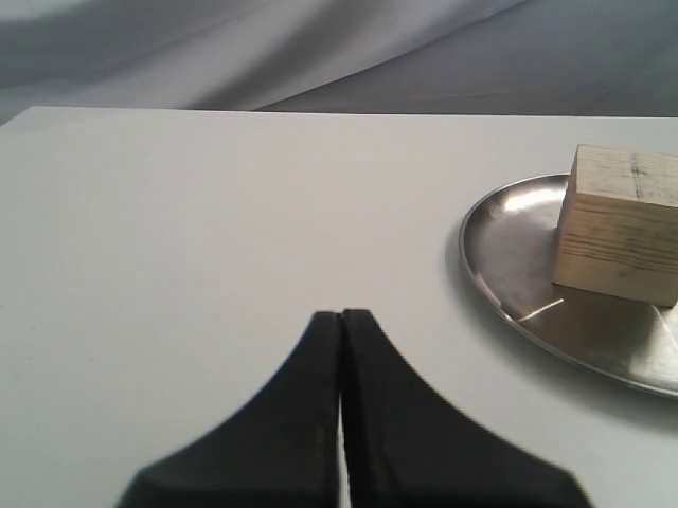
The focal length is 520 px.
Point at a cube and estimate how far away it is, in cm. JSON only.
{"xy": [616, 224], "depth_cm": 35.2}
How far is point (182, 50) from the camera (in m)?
1.094
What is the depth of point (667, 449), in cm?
28.5
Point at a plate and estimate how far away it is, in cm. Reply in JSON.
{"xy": [510, 265], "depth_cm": 40.9}
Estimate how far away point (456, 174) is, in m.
0.537
